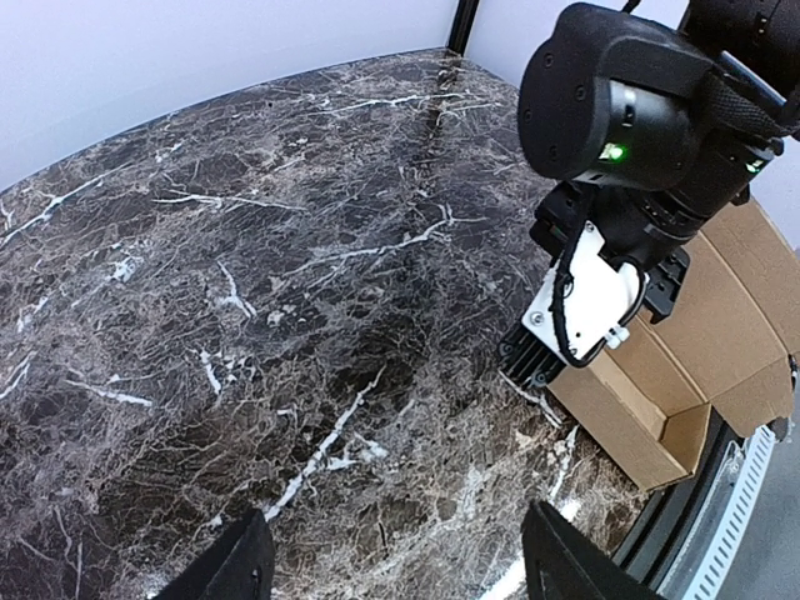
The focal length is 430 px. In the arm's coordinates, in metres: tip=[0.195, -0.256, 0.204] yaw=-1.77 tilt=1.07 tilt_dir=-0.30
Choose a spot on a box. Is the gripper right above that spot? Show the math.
Box: pixel (718, 355)
Spot straight below the gripper: (345, 559)
Gap right in the image ≈ 0.293 m
Gap up in the image ≈ 0.120 m
Image right, in the arm's axes = (cos(yaw), sin(yaw)) = (cos(-1.77), sin(-1.77)) = (-0.198, -0.980)
Image up, in the arm's axes = (-sin(yaw), cos(yaw)) = (0.980, -0.198)
Move = gap right × image right + gap up × image up = 0.293 × (-0.198, -0.980) + 0.120 × (0.980, -0.198) = (0.060, -0.311) m
Goal = tip + move = (0.195, -0.256) + (0.060, -0.311) = (0.255, -0.567) m
Length of the move = √(0.060² + (-0.311)²) = 0.317 m
Lined up (within 0.02 m)? 0.317 ≥ 0.02, so no
